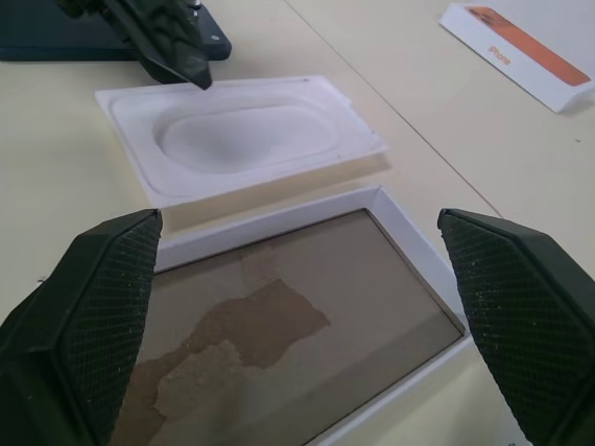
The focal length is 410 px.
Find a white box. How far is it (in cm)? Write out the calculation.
Pixel: (554, 80)
Edge pixels: (449, 6), (578, 98)
Size in pixels = √((578 − 449)² + (98 − 6)²) = 158 px
Physical size ≈ 17.9 cm
Depth = focal length × physical size / size in pixels = 410 × 17.9 / 158 = 46.4 cm
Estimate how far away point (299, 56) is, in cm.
35.5
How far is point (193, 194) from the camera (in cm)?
21.4
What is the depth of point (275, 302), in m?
0.197
